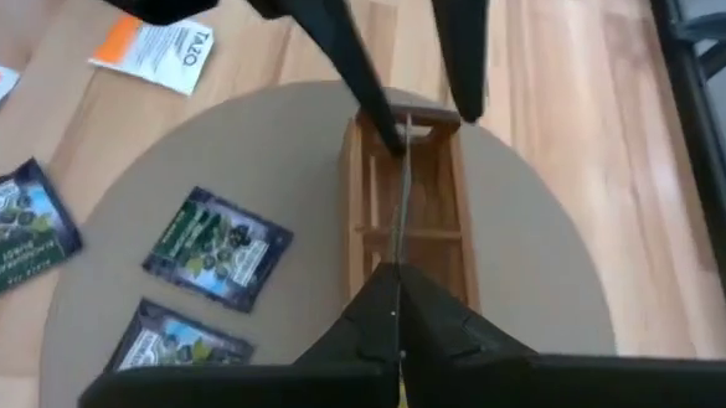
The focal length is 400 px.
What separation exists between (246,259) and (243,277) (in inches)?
0.46

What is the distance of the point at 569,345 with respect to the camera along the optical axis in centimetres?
28.6

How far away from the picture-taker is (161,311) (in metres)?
0.24

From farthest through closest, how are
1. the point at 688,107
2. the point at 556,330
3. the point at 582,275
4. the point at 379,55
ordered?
the point at 688,107
the point at 379,55
the point at 582,275
the point at 556,330

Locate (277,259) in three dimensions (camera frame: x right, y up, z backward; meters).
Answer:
(-0.058, -0.038, -0.270)

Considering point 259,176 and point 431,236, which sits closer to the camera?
point 431,236

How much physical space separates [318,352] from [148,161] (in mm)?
271

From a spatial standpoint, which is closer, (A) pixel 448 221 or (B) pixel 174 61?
(A) pixel 448 221

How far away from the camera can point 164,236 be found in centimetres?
26.1

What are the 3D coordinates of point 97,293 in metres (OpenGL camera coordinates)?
(-0.164, -0.055, -0.244)

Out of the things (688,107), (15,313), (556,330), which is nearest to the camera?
(15,313)

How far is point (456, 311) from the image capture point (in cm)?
7.6

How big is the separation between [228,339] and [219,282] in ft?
0.12

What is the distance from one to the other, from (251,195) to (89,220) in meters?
0.10

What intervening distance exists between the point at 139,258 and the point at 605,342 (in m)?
0.33

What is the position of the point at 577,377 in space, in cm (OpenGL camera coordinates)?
(1.9, -1.5, -3.5)

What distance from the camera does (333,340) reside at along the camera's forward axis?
0.06 meters

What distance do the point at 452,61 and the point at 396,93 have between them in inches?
8.94

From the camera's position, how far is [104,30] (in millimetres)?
322

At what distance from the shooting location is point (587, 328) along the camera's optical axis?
292 millimetres

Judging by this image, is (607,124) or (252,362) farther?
(607,124)

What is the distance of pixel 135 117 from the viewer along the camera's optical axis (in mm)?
296

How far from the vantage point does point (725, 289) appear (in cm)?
32.8
